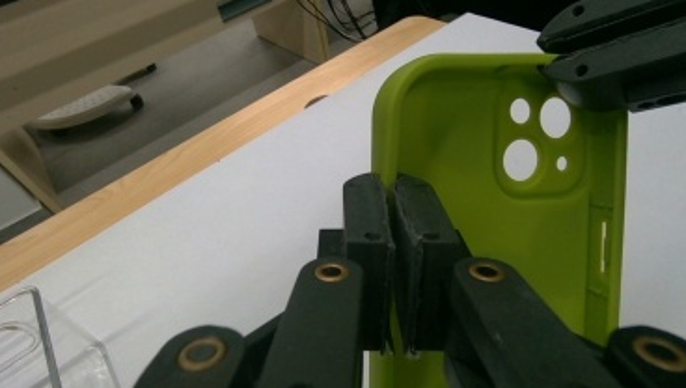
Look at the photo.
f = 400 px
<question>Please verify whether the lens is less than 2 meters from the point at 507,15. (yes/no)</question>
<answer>yes</answer>
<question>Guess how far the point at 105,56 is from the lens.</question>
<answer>122.6 centimeters</answer>
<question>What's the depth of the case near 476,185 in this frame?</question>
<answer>10.5 centimeters</answer>
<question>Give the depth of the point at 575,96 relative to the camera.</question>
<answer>10.9 centimeters</answer>
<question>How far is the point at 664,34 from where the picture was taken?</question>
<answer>8.9 centimeters</answer>
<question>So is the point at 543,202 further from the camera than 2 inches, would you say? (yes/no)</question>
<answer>yes</answer>
